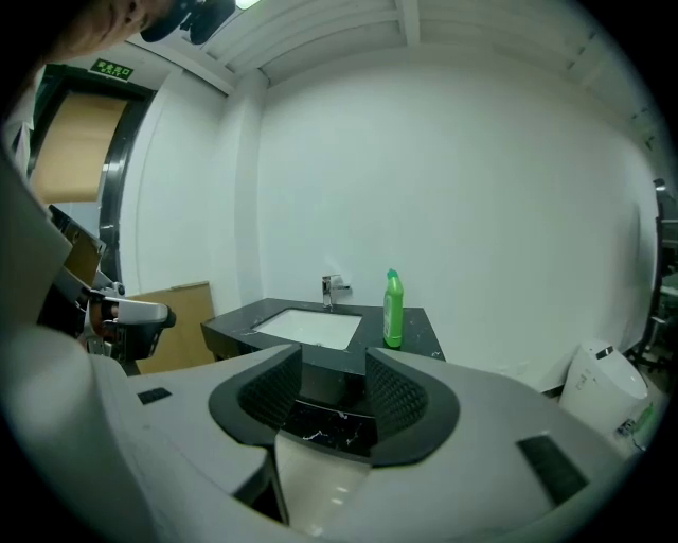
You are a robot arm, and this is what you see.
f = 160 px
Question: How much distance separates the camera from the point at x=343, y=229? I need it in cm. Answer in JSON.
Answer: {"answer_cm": 85.9}

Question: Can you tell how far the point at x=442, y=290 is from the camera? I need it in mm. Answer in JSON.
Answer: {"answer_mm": 715}

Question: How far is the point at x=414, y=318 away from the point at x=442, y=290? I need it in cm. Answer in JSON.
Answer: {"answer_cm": 23.3}

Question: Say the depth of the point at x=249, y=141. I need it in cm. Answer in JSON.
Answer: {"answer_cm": 89.7}

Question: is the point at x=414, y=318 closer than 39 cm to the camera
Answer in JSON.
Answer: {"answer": false}

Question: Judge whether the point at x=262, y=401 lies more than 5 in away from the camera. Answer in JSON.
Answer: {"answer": false}

